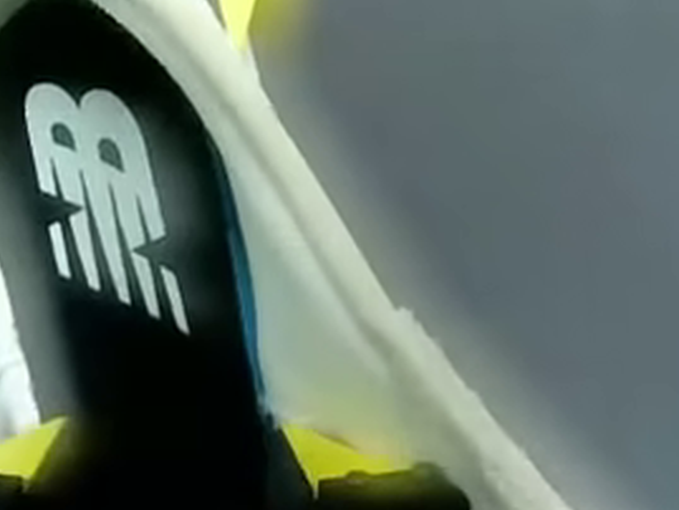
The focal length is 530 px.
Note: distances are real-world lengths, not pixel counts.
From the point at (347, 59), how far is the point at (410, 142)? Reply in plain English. They're about 3 centimeters apart.
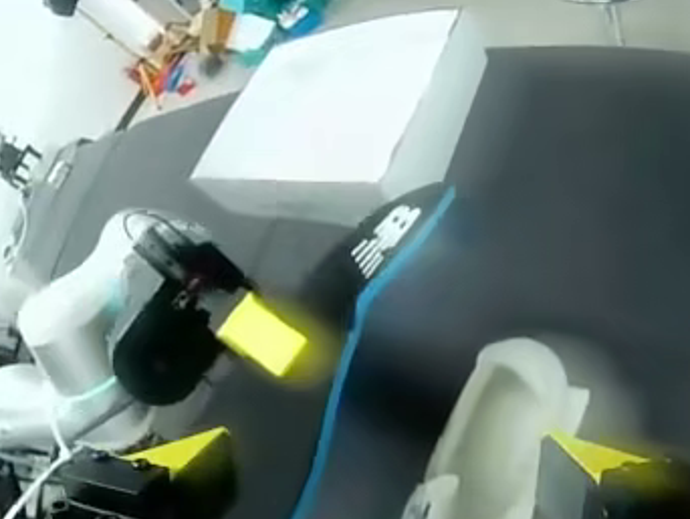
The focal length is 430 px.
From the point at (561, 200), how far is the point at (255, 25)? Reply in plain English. They're about 300 centimeters apart.
